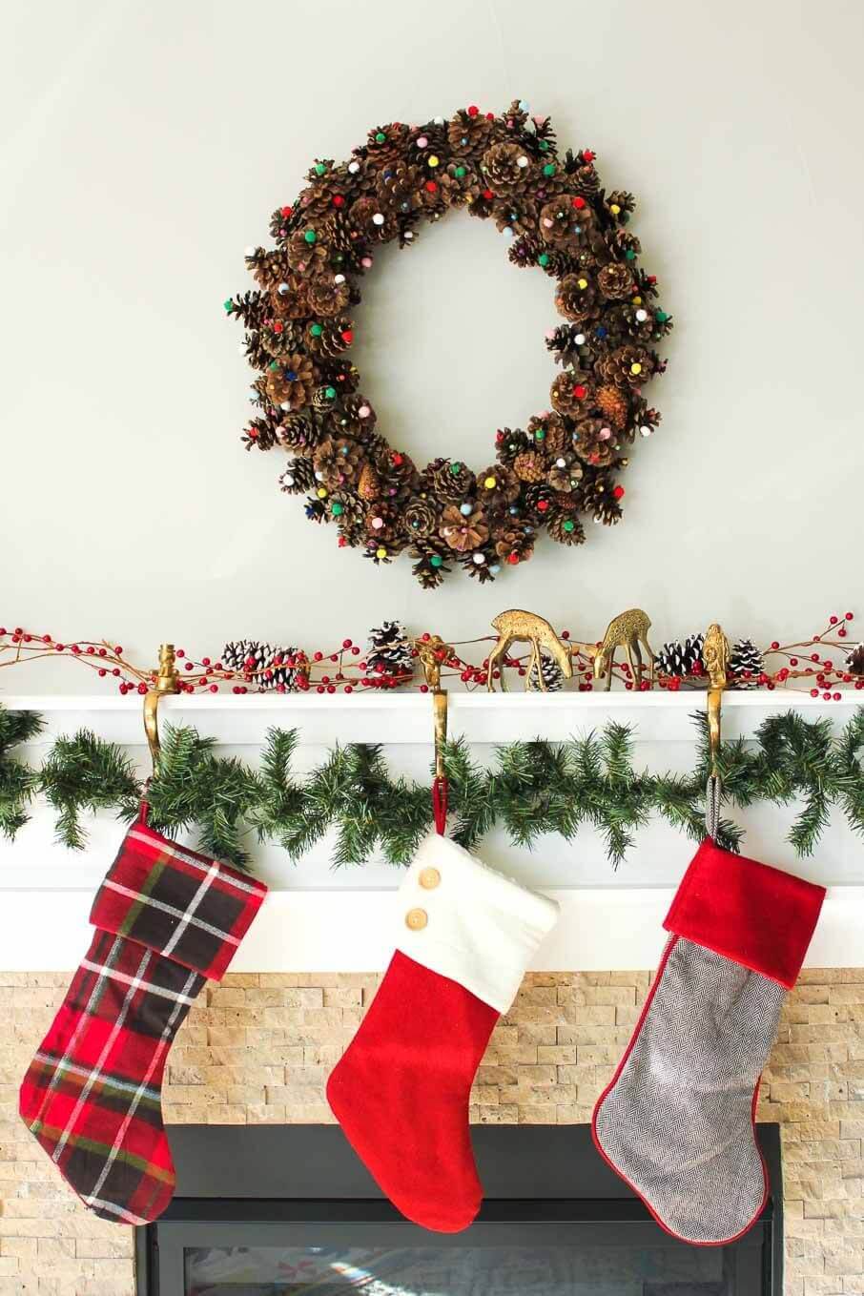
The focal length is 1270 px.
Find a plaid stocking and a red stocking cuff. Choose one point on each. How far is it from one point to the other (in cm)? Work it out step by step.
Plaid stocking: at (133, 1021), depth ≈ 153.0 cm
Red stocking cuff: at (176, 902), depth ≈ 151.1 cm
Gap across the image ≈ 15.8 cm
Depth gap = 153.0 - 151.1 = 1.9 cm
Distance = √(gap across the image² + depth gap²) = √(15.8² + 1.9²) = 15.9 cm
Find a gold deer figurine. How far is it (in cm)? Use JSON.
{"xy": [527, 635], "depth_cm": 156.2}
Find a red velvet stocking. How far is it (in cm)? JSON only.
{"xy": [436, 1031], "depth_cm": 151.7}
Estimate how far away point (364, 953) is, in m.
1.545
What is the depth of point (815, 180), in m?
1.728
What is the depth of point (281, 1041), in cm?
167.6
